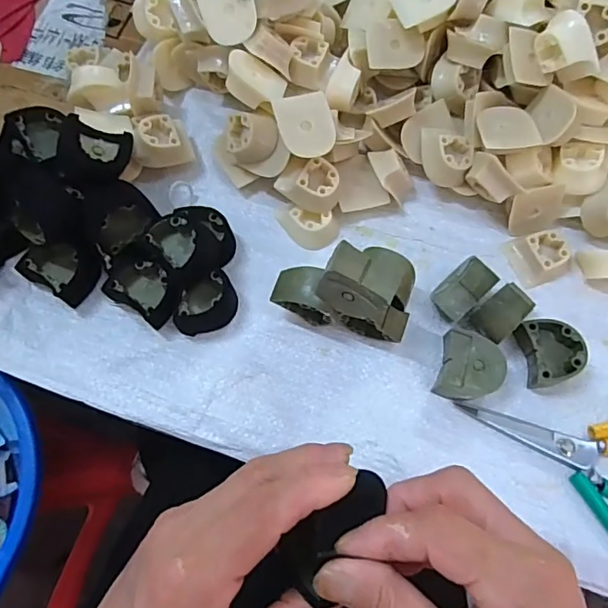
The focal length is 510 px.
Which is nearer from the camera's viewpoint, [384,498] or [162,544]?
[162,544]

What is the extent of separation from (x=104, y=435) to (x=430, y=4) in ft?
2.689

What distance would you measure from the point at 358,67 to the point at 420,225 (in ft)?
0.462

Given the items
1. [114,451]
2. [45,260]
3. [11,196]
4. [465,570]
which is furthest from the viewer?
[114,451]

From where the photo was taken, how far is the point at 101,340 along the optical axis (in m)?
0.377

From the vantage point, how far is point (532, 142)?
1.228 feet

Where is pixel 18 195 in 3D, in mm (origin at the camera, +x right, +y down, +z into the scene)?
(-195, -74, 339)

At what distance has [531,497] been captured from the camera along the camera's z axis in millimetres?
354

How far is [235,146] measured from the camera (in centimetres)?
38.8

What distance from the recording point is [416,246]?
0.416 m

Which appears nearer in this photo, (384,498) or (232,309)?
(384,498)

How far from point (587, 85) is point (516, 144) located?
0.080m

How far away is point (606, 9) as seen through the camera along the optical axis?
0.342 meters

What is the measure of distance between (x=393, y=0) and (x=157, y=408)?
36.8 centimetres

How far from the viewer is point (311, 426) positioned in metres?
0.363

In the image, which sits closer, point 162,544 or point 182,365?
point 162,544

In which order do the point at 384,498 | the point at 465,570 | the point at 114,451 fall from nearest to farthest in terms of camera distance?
the point at 465,570 < the point at 384,498 < the point at 114,451

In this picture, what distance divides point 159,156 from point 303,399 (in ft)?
0.714

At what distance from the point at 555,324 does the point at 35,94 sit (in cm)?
48.0

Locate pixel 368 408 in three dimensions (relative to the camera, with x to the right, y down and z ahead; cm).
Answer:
(4.6, 7.4, 37.0)

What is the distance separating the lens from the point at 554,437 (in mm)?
363

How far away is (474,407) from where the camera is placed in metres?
0.373

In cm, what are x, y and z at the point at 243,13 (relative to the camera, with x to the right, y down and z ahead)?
(-4.6, -22.3, 37.2)
